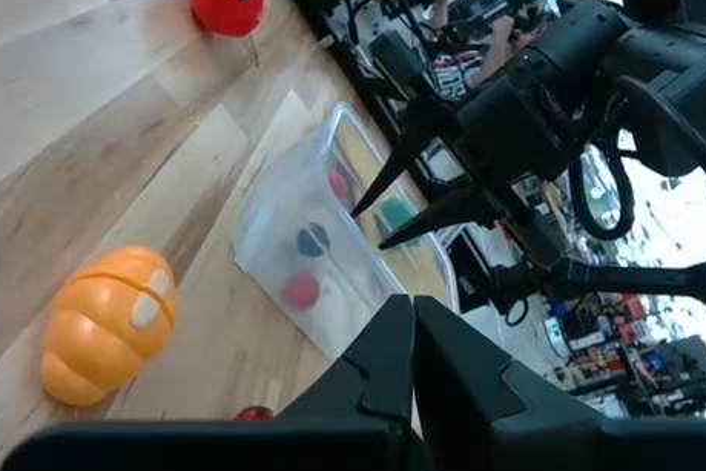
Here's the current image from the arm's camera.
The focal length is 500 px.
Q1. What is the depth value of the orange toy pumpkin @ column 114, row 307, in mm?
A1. 186

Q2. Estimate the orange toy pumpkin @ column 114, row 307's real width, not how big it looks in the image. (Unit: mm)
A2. 43

